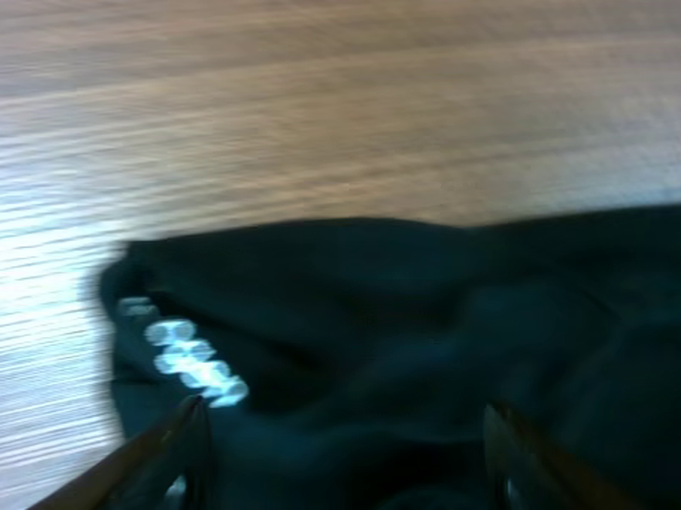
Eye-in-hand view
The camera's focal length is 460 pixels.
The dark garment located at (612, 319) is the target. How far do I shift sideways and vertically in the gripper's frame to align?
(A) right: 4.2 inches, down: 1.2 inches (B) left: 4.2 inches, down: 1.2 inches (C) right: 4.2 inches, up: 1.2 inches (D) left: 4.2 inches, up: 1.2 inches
(A) right: 4.2 inches, down: 1.2 inches

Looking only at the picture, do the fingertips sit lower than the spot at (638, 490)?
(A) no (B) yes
(A) no

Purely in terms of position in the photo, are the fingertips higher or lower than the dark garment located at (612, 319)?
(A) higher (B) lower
(B) lower

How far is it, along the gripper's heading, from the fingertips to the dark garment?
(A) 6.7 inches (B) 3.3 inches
(B) 3.3 inches

